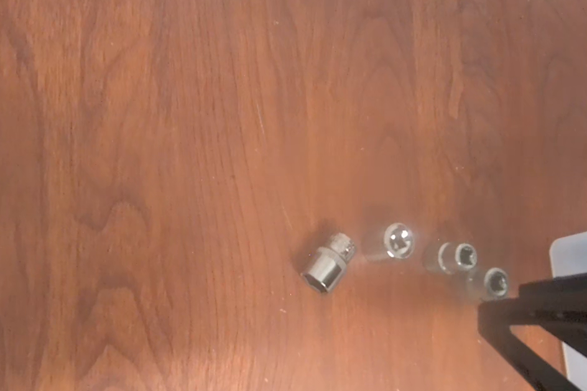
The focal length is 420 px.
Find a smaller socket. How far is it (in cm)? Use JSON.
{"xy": [328, 265], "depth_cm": 19.0}
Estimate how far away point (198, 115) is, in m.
0.193
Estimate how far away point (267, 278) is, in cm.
19.6
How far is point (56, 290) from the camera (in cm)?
16.7
